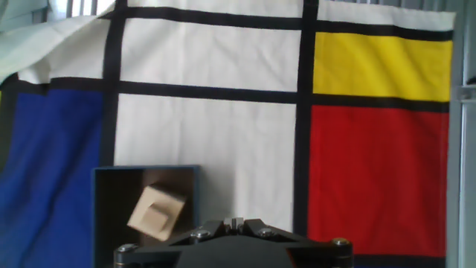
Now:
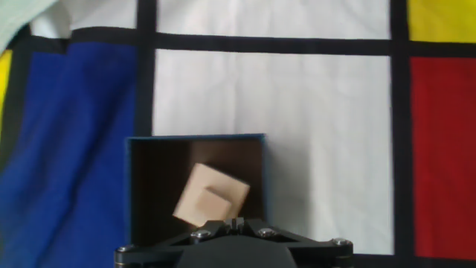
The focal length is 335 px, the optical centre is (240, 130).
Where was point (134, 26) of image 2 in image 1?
[101, 76]
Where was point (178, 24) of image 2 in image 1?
[137, 75]
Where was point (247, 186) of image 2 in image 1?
[183, 204]
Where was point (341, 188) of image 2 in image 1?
[256, 203]
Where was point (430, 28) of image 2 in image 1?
[328, 84]
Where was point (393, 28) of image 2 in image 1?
[300, 83]
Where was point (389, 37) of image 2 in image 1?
[298, 90]
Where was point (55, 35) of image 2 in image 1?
[37, 81]
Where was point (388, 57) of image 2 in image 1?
[296, 105]
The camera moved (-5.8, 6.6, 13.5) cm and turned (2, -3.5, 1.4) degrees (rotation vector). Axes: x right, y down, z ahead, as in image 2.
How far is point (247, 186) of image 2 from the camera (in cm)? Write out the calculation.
Same point in image 1: (183, 204)
Lens distortion: small
Without the rotation = (183, 204) rotated by (-2, 3.5, -1.4) degrees = (205, 217)
Shift in x = 205 − 247 = -42 px
Pixels from centre = 205 − 240 = -35 px
Depth = (focal length × move right − pixels from centre × move ahead) / shift = (335 × (-5.8) − (-35) × 13.5) / (-42) = (-1943 − (-472.5)) / (-42) = -1470.5 / (-42) = 35.0 cm
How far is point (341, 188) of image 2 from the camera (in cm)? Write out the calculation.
Same point in image 1: (256, 203)
Lens distortion: small
Without the rotation = (256, 203) rotated by (-2, 3.5, -1.4) degrees = (279, 215)
Shift in x = 279 − 341 = -62 px
Pixels from centre = 279 − 240 = 39 px
Depth = (focal length × move right − pixels from centre × move ahead) / shift = (335 × (-5.8) − 39 × 13.5) / (-62) = (-1943 − 526.5) / (-62) = -2469.5 / (-62) = 39.8 cm
